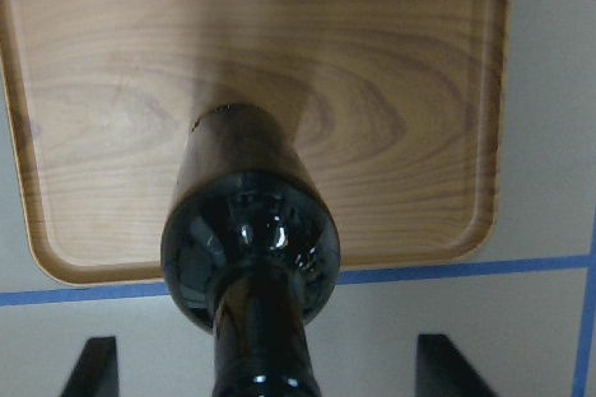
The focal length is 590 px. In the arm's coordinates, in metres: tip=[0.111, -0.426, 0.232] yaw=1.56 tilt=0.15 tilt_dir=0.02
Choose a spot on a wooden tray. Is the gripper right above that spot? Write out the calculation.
Wooden tray: at (355, 26)
Going straight down, the gripper lands at: (264, 357)
Offset right in the image ≈ 0.073 m
Offset up in the image ≈ 0.074 m
Image right, in the arm's axes = (cos(yaw), sin(yaw)) = (cos(1.56), sin(1.56)) = (0.011, 1.000)
Image up, in the arm's axes = (-sin(yaw), cos(yaw)) = (-1.000, 0.011)
Move = offset right * image right + offset up * image up = 0.073 * (0.011, 1.000) + 0.074 * (-1.000, 0.011) = (-0.073, 0.074) m
New position = tip + move = (0.111, -0.426) + (-0.073, 0.074) = (0.038, -0.352) m
Length of the move = sqrt((-0.073)^2 + 0.074^2) = 0.104 m
Lined up (within 0.02 m)? 0.104 >= 0.02, so no
